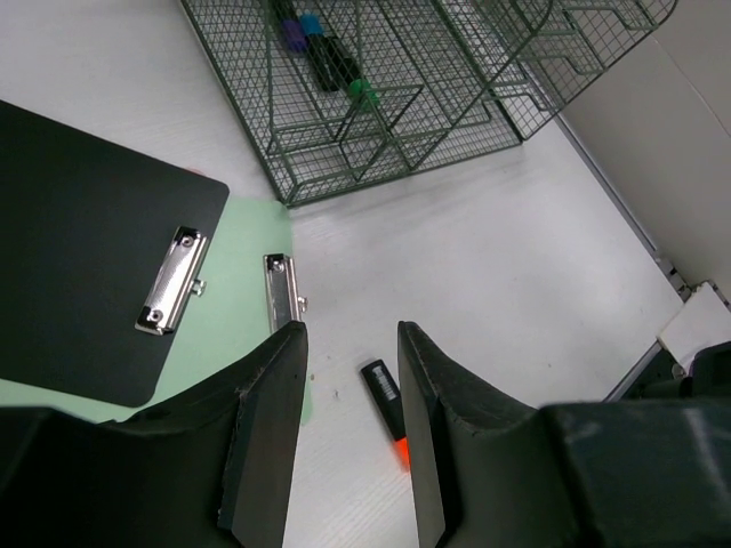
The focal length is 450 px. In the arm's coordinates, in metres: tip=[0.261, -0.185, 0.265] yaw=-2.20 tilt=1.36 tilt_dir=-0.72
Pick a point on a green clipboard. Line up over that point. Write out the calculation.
Green clipboard: pixel (224, 324)
Spot straight below the gripper: (240, 427)
Error right in the image ≈ -0.024 m
Error up in the image ≈ 0.084 m
Image right, in the arm's axes = (cos(yaw), sin(yaw)) = (cos(-2.20), sin(-2.20)) = (-0.589, -0.808)
Image up, in the arm's axes = (-sin(yaw), cos(yaw)) = (0.808, -0.589)
Move = error right * image right + error up * image up = -0.024 * (-0.589, -0.808) + 0.084 * (0.808, -0.589) = (0.082, -0.030) m
New position = tip + move = (0.261, -0.185) + (0.082, -0.030) = (0.343, -0.215) m
Length of the move = sqrt(0.082^2 + (-0.030)^2) = 0.087 m
Already lined up (within 0.02 m)? 0.087 >= 0.02, so no
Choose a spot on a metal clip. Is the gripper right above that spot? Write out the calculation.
Metal clip: pixel (176, 282)
Spot straight below the gripper: (240, 427)
Error right in the image ≈ -0.069 m
Error up in the image ≈ 0.113 m
Image right, in the arm's axes = (cos(yaw), sin(yaw)) = (cos(-2.20), sin(-2.20)) = (-0.589, -0.808)
Image up, in the arm's axes = (-sin(yaw), cos(yaw)) = (0.808, -0.589)
Move = error right * image right + error up * image up = -0.069 * (-0.589, -0.808) + 0.113 * (0.808, -0.589) = (0.132, -0.011) m
New position = tip + move = (0.261, -0.185) + (0.132, -0.011) = (0.393, -0.196) m
Length of the move = sqrt(0.132^2 + (-0.011)^2) = 0.132 m
Lined up (within 0.02 m)? 0.132 >= 0.02, so no
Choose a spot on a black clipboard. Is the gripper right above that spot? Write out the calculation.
Black clipboard: pixel (95, 210)
Spot straight below the gripper: (240, 427)
Error right in the image ≈ -0.143 m
Error up in the image ≈ 0.169 m
Image right, in the arm's axes = (cos(yaw), sin(yaw)) = (cos(-2.20), sin(-2.20)) = (-0.589, -0.808)
Image up, in the arm's axes = (-sin(yaw), cos(yaw)) = (0.808, -0.589)
Move = error right * image right + error up * image up = -0.143 * (-0.589, -0.808) + 0.169 * (0.808, -0.589) = (0.221, 0.016) m
New position = tip + move = (0.261, -0.185) + (0.221, 0.016) = (0.482, -0.169) m
Length of the move = sqrt(0.221^2 + 0.016^2) = 0.222 m
Lined up (within 0.02 m)? 0.222 >= 0.02, so no
